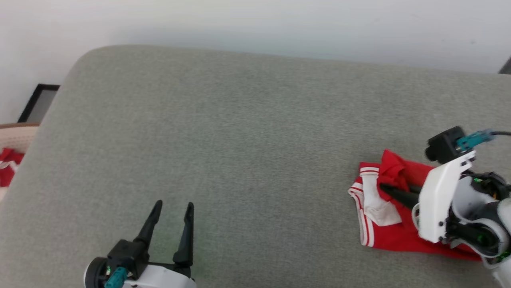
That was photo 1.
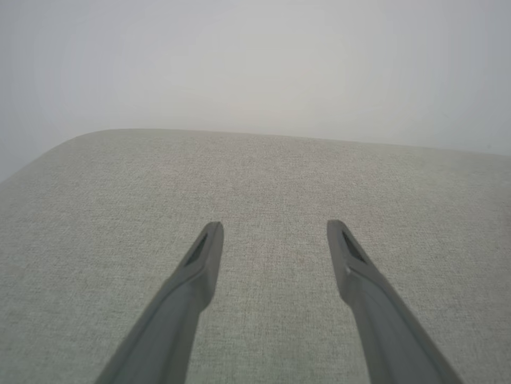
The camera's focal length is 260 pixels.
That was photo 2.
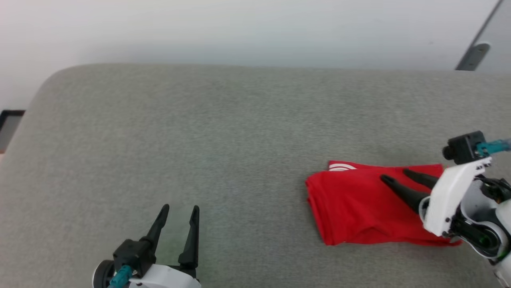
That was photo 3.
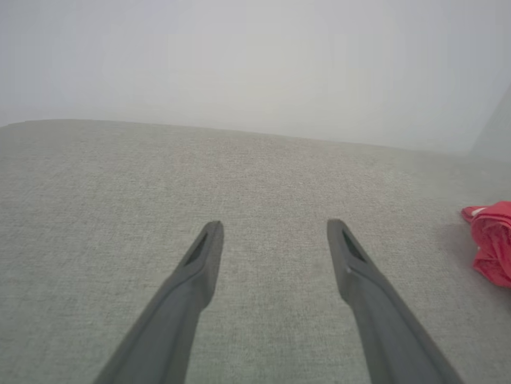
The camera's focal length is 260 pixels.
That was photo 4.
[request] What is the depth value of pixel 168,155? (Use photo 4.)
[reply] 0.33 m
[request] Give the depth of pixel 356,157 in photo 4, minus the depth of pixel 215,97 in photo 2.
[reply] -0.20 m
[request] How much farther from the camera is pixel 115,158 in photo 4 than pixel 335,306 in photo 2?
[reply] 0.13 m
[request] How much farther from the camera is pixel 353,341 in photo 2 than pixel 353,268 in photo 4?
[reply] 0.09 m
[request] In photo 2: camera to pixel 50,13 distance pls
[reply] 0.49 m
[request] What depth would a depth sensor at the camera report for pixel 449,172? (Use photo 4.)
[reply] 0.34 m
